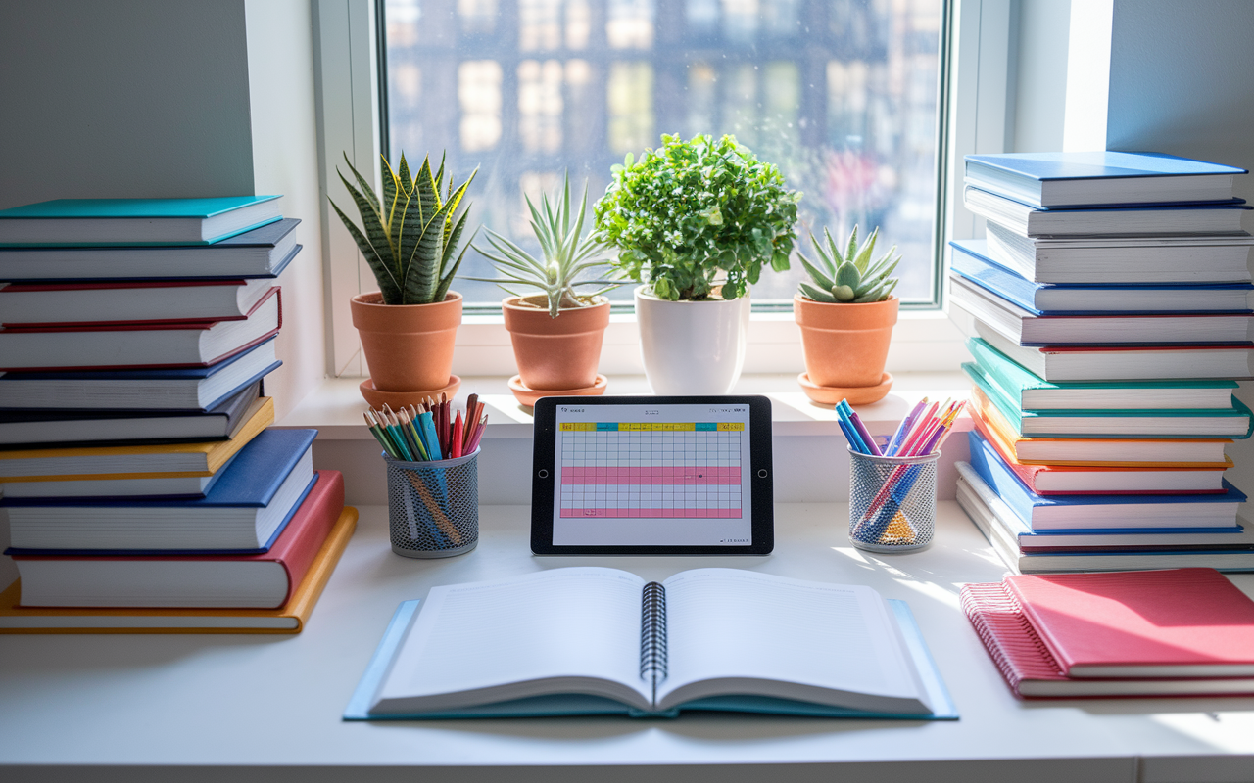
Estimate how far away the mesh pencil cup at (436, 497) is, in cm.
118.8
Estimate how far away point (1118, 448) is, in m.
1.104
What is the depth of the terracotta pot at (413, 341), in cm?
135.1
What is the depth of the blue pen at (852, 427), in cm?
119.9
